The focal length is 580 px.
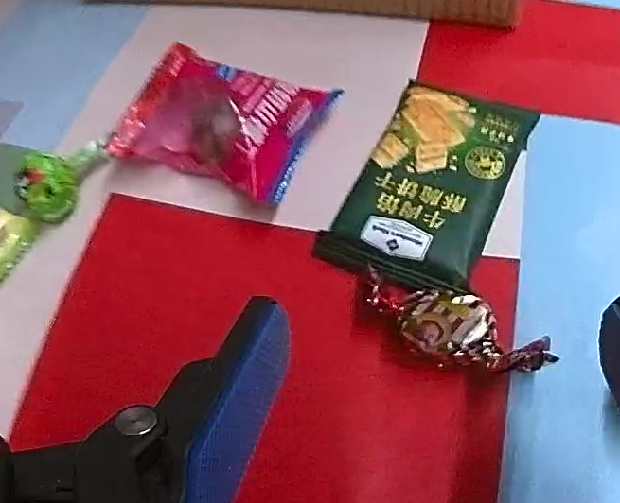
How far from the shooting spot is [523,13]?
24.1 centimetres

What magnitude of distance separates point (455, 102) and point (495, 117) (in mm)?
16

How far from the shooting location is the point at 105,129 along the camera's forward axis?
0.234 meters

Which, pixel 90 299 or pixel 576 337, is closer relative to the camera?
pixel 576 337

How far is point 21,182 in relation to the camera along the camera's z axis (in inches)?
7.70

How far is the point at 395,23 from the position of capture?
0.246m

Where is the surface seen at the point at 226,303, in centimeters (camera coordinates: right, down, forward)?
(-2.7, 1.7, 18.6)

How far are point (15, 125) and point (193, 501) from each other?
0.226m

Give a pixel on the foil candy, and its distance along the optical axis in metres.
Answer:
(447,324), 0.158 metres

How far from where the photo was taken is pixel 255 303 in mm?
122

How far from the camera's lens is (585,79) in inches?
8.48

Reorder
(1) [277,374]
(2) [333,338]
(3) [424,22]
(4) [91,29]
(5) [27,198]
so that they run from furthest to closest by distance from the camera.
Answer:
(4) [91,29], (3) [424,22], (5) [27,198], (2) [333,338], (1) [277,374]

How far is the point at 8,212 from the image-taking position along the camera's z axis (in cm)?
20.7

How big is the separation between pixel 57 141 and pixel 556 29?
0.751 feet

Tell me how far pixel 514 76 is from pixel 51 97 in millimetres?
211

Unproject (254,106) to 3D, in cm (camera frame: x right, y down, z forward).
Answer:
(-2.0, -4.8, 19.5)

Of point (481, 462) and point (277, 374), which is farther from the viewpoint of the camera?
point (481, 462)

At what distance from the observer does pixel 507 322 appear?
0.169 meters
